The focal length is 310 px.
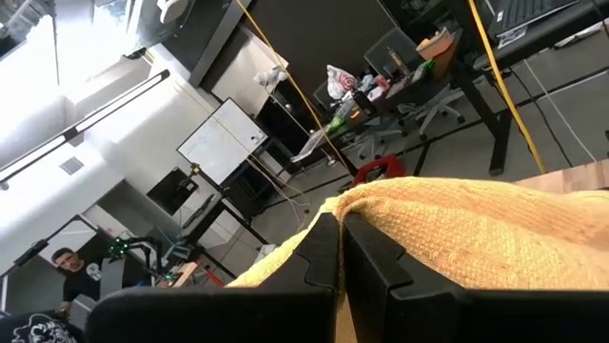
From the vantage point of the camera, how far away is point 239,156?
3.12 m

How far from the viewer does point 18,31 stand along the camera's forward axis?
1462mm

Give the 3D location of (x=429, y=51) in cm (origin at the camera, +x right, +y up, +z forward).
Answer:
(70.6, 70.9, 176.9)

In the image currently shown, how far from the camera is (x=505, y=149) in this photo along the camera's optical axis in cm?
168.4

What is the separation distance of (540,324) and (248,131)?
3.21 m

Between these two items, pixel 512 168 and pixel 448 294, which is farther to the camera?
pixel 512 168

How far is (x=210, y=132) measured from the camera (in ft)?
10.05

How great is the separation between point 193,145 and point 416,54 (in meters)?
2.17

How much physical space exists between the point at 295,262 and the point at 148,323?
3.6 cm

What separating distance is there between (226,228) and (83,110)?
1.83 meters

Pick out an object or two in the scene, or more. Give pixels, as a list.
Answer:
- towel (381, 204)

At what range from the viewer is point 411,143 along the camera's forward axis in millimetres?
2502

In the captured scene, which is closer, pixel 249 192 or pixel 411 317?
pixel 411 317

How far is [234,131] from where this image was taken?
3119 mm

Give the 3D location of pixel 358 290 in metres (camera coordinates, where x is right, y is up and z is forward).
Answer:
(0.014, -0.031, 0.083)

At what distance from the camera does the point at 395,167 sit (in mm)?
2159

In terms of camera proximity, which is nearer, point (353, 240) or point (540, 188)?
point (353, 240)

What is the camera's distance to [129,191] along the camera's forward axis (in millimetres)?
3352
